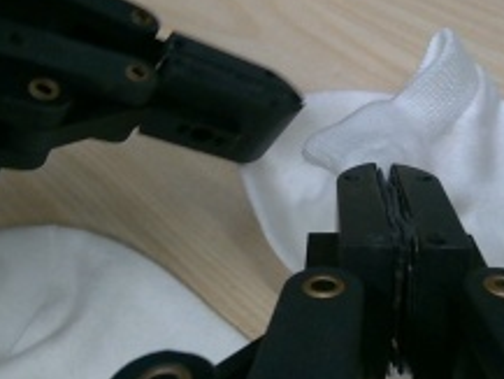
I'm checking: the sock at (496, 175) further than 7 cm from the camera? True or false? true
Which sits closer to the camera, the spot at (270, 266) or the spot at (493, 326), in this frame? the spot at (493, 326)
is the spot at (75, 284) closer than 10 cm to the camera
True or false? false
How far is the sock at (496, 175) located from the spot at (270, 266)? ~7.6 cm
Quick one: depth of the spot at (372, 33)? ~20.3 cm
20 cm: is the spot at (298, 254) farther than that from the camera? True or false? false
